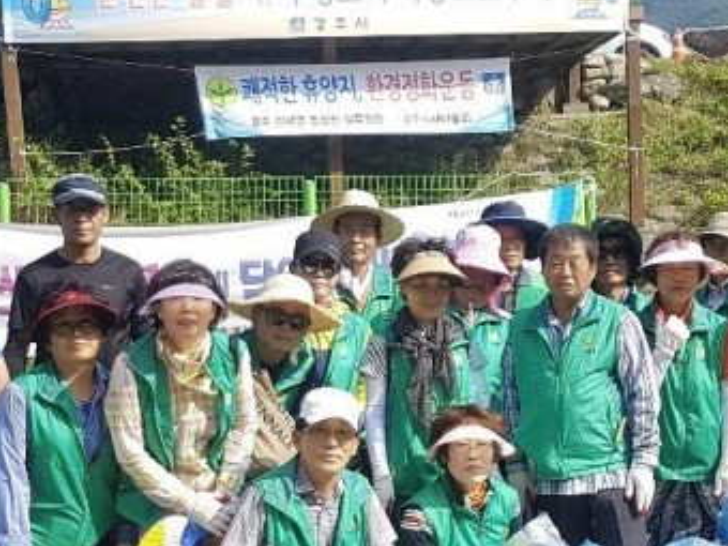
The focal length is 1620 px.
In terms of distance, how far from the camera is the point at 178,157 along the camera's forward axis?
538 inches

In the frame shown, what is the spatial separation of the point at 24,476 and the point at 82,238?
108 centimetres

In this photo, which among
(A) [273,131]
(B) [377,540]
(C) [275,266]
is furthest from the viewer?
(A) [273,131]

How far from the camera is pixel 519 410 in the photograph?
18.2ft

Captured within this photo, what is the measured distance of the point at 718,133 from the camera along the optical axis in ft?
50.4

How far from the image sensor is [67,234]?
5.76 meters

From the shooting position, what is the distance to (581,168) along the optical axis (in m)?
14.2

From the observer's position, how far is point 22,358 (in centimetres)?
578

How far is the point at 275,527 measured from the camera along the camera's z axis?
496 centimetres

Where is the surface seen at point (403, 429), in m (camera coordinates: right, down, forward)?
(0.14, 0.53, 5.51)

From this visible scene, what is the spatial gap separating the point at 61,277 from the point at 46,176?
7.86 meters

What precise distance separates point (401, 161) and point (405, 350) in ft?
29.3

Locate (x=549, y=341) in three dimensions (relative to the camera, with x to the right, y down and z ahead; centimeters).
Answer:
(63, 23, 546)

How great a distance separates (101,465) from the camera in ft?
16.6

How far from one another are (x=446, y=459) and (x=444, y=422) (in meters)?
0.12

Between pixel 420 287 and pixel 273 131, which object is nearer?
pixel 420 287

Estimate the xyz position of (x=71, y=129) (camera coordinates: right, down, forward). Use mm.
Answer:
(-2579, -1264, 14657)

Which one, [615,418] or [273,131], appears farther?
[273,131]

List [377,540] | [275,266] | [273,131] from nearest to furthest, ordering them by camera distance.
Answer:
[377,540], [275,266], [273,131]

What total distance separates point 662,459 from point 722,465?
218mm

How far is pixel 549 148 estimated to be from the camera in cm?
1448

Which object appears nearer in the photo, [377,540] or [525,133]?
[377,540]

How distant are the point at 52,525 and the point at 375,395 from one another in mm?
1161
